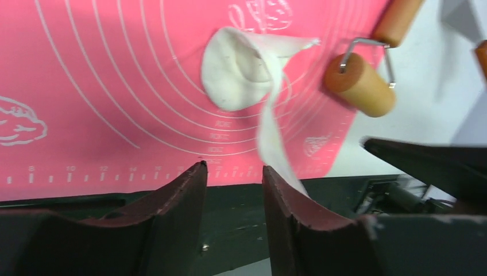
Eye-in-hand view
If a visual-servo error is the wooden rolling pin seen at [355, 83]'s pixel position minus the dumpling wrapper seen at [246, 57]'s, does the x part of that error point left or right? Right
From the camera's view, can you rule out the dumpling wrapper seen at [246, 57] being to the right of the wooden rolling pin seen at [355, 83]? Yes
